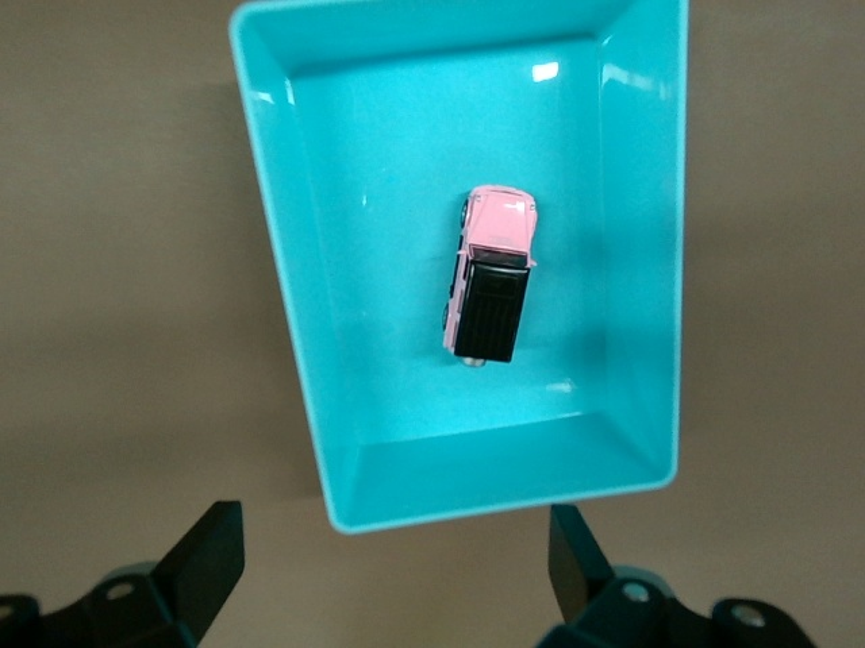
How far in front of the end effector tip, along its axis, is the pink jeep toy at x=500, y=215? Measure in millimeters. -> Roughly 211 mm ahead of the tips.
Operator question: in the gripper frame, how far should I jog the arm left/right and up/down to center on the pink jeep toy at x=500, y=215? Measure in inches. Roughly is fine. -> It's 2 in to the right and 4 in up.
